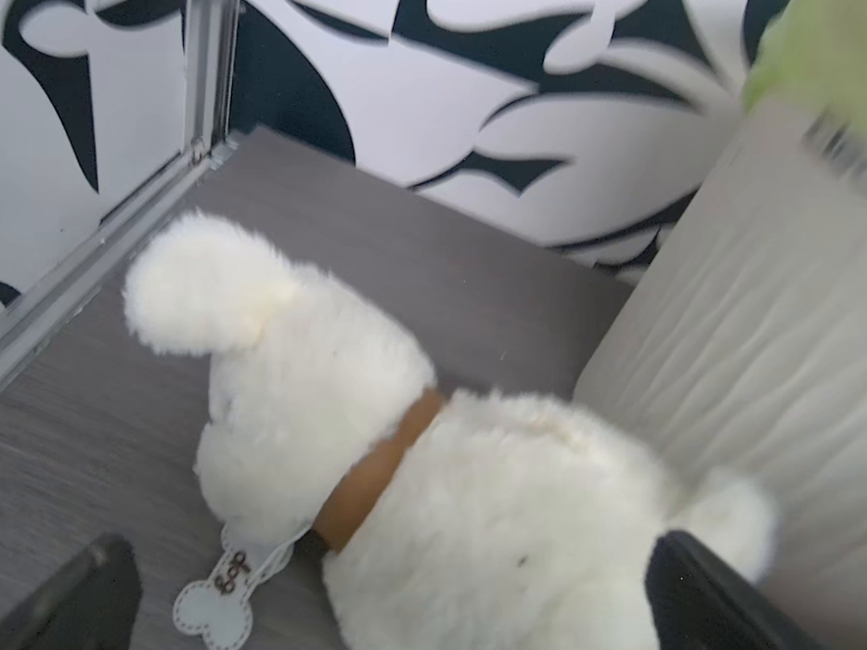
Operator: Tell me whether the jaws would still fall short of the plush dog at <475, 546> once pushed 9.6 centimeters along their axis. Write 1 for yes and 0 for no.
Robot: 0
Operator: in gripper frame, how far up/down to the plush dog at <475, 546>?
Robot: 70 millimeters down
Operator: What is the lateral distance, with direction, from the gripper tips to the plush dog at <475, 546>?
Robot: 30 millimeters right
